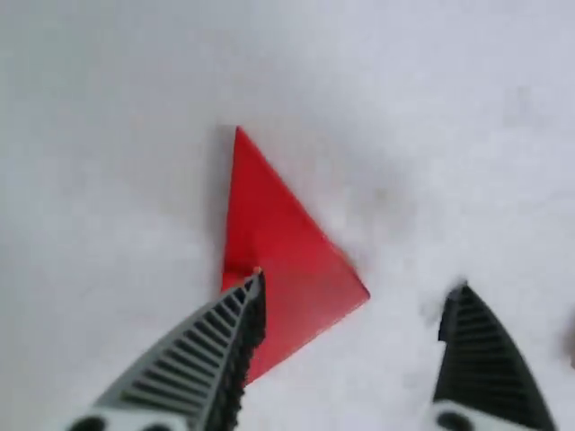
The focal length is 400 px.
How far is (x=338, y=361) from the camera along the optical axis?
148 mm

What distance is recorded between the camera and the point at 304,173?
0.423 ft

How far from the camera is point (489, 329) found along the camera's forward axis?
100 mm

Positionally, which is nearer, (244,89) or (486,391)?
(486,391)

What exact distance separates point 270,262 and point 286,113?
47 mm

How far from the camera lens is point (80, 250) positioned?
133 mm

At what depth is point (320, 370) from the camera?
0.489 ft

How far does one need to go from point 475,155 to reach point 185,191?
0.093m

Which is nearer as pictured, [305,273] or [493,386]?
[493,386]

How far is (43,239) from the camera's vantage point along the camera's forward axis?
0.433 ft

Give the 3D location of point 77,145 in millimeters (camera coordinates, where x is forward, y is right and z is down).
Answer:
(124, -64, -21)

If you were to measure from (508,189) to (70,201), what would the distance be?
0.463 feet

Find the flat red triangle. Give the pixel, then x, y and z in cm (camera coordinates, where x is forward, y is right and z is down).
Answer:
(279, 243), at (13.0, -0.2, 0.9)

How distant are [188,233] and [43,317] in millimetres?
58

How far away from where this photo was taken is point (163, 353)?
0.293 feet

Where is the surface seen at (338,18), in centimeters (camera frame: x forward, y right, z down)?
(11.7, 1.5, -5.7)

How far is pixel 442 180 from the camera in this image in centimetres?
13.2
